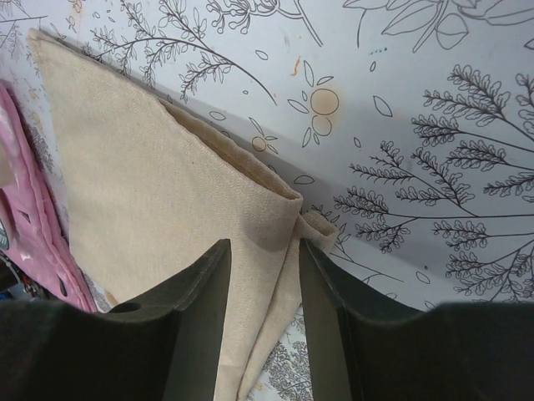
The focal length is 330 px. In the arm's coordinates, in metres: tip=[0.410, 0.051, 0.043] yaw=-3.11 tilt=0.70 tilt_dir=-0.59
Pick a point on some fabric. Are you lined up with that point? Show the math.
Fabric: pixel (160, 185)
Spot straight below the gripper: (283, 230)
Error right in the image: about -0.105 m
Error up in the image: about -0.007 m, after correcting for the viewing angle (in raw pixels, the point is above the landing spot)
Image right, in the arm's axes = (cos(yaw), sin(yaw)) = (cos(-3.11), sin(-3.11)) = (-1.000, -0.032)
Image up, in the arm's axes = (-sin(yaw), cos(yaw)) = (0.032, -1.000)
Move = error right * image right + error up * image up = -0.105 * (-1.000, -0.032) + (-0.007) * (0.032, -1.000) = (0.105, 0.010) m
New position = tip + move = (0.410, 0.051) + (0.105, 0.010) = (0.515, 0.061) m
Length of the move = sqrt(0.105^2 + 0.010^2) = 0.105 m
Lined up (within 0.02 m)? 0.105 >= 0.02, so no
